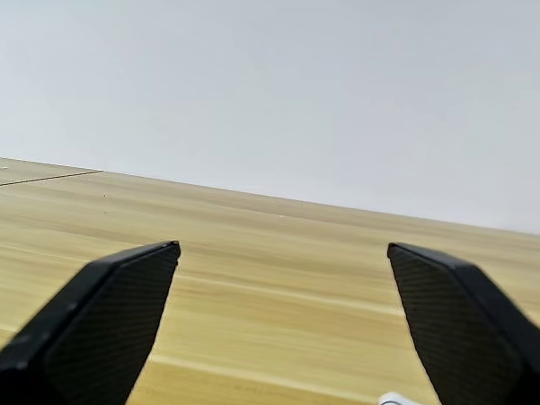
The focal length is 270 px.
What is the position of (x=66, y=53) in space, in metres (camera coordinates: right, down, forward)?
(-0.423, -0.311, 0.596)

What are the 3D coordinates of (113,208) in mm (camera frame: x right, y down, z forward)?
(-268, 12, 479)

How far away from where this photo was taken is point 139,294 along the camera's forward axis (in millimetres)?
75

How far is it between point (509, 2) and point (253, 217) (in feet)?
1.999

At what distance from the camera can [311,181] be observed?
60.1 centimetres

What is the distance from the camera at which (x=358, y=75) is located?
0.540 metres

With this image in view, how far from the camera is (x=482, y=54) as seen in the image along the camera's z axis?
1.664ft

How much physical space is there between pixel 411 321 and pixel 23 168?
2.692ft

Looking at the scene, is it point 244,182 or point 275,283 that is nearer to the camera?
point 275,283

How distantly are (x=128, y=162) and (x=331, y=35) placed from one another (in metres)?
0.512

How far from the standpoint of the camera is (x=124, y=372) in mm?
66

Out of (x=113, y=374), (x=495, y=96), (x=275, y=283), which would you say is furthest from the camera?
(x=495, y=96)

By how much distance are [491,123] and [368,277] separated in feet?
1.437

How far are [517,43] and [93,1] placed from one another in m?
0.817

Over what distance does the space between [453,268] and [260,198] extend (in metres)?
0.555

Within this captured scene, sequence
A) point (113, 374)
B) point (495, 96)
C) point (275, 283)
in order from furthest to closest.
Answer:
point (495, 96), point (275, 283), point (113, 374)

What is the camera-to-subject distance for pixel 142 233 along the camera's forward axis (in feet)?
1.320

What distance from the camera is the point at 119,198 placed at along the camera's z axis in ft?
1.751

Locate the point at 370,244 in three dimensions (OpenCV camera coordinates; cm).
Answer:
(17.3, 7.3, 45.6)

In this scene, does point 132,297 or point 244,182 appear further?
point 244,182

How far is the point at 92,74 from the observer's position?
602mm

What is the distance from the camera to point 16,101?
63.6cm

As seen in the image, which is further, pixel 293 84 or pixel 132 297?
pixel 293 84
